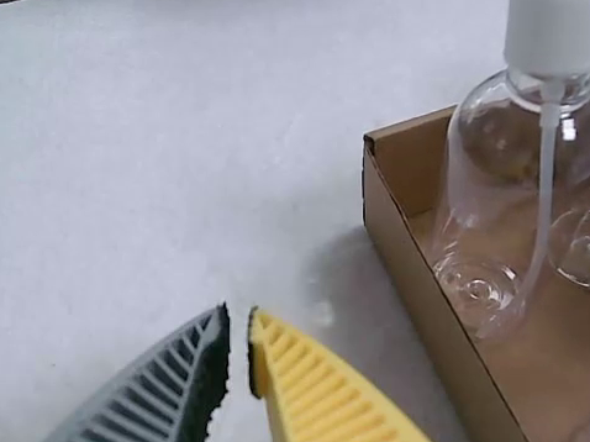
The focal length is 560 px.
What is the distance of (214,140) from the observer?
11.34 inches

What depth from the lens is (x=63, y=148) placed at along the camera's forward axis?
0.29m

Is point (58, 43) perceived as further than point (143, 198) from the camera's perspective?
Yes

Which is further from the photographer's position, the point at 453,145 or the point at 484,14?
the point at 484,14

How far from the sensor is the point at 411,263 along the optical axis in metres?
0.19

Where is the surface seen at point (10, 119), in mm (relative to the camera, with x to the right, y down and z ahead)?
(-162, -58, 314)

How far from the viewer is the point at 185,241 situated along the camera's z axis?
247 mm

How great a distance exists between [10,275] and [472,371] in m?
0.20

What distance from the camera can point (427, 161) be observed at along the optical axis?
22.1 centimetres

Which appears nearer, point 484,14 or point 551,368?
point 551,368

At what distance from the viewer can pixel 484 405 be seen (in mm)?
161

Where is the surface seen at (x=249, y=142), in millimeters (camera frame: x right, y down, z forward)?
(-23, -40, 285)

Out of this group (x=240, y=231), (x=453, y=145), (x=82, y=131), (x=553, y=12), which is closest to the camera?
(x=553, y=12)

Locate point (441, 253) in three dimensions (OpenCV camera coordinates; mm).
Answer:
(59, 13, 228)

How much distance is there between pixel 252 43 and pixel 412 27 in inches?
3.75

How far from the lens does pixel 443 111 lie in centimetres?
20.9

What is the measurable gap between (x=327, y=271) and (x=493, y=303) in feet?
0.21

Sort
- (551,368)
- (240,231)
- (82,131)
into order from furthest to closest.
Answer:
(82,131) > (240,231) > (551,368)

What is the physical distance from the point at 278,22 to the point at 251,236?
0.549 feet

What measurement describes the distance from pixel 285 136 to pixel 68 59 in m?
0.16

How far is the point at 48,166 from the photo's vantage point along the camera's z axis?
287mm

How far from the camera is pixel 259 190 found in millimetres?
263

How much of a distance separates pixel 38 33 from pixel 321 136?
218mm
